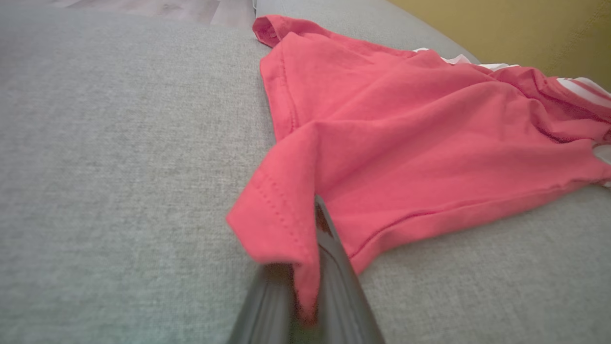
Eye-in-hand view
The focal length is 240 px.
Which sits closer to the camera, the spot at pixel (518, 156) or the spot at pixel (146, 316), in this frame?
The spot at pixel (146, 316).
The spot at pixel (542, 205) — depth?
14.0 centimetres.
How much greater is the camera distance to the spot at pixel (82, 24) than to the spot at pixel (296, 123)?
5.8 centimetres.
Give me the depth of the spot at pixel (103, 208).
8.2 centimetres.
What's the z-distance of the spot at pixel (218, 216) from the camera?
9.0 centimetres.
Find the real distance, not the image one, between the spot at pixel (518, 156) and the spot at pixel (296, 123).
14.1 centimetres.
